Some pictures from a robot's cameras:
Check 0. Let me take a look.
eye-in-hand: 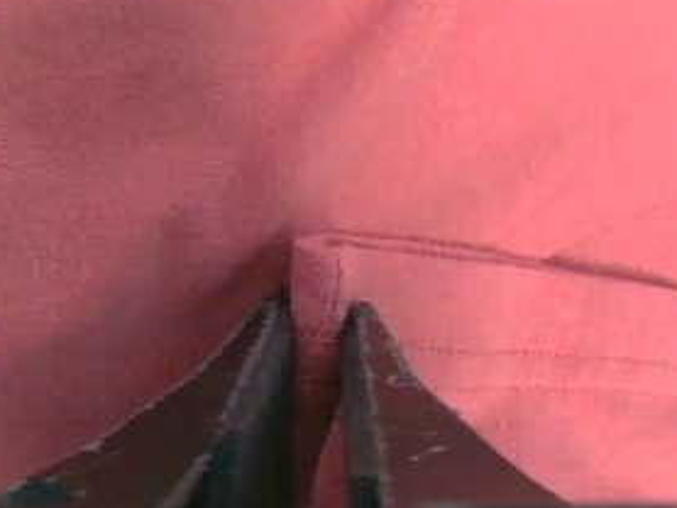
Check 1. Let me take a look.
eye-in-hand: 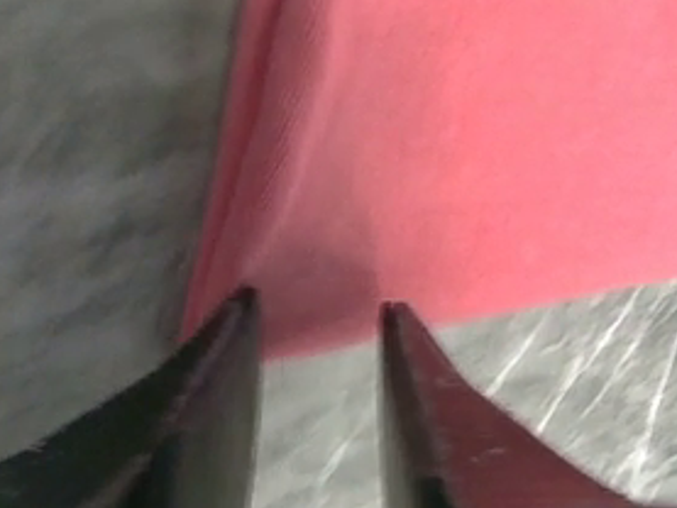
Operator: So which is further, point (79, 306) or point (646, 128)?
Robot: point (646, 128)
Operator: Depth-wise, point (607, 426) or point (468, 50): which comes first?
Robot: point (468, 50)
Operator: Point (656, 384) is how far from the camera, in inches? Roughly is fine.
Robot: 10
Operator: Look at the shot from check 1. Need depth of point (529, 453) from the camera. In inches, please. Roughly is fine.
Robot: 3
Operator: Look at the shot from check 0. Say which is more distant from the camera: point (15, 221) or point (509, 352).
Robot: point (509, 352)
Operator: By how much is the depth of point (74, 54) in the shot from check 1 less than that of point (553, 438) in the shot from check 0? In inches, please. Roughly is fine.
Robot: 3
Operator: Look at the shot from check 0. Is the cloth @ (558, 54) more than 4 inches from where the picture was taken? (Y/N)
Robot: Y.
